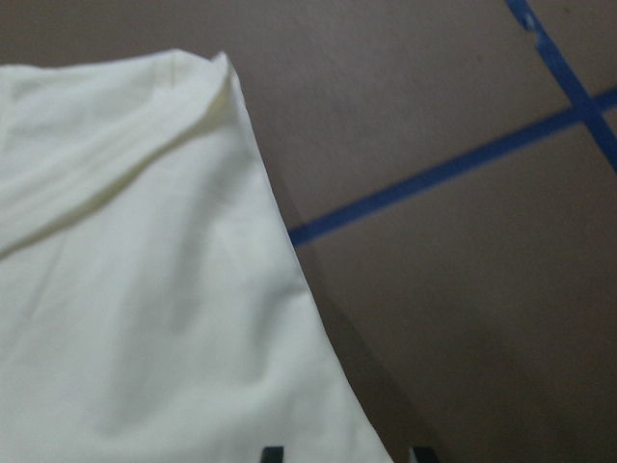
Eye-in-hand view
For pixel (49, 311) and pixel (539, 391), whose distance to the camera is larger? pixel (49, 311)
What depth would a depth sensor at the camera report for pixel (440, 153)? ~22.9 cm
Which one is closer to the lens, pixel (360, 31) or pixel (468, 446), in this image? pixel (468, 446)
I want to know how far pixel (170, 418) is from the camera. ~21.2 cm
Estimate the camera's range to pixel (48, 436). ~21.9 cm
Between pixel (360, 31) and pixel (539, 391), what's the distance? ~20.5 cm
